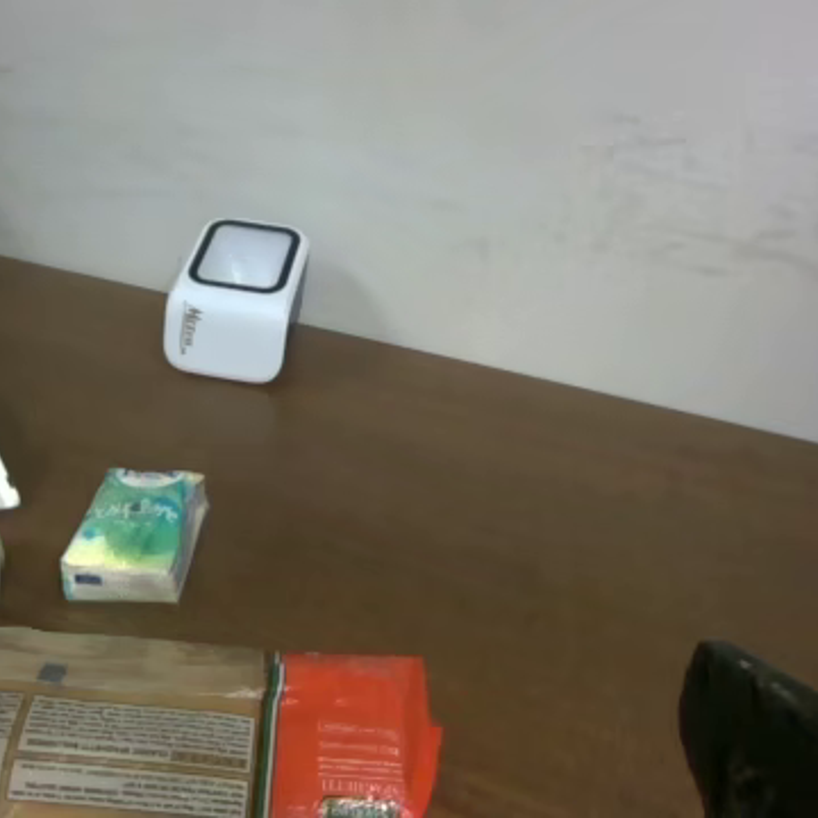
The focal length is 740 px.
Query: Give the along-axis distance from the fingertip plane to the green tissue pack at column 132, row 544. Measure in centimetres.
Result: The gripper's remaining advance to be level with the green tissue pack at column 132, row 544 is 21 cm.
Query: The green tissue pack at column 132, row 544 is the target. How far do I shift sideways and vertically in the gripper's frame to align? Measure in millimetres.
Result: The alignment correction needed for the green tissue pack at column 132, row 544 in the gripper's frame is 84 mm to the left and 124 mm down.
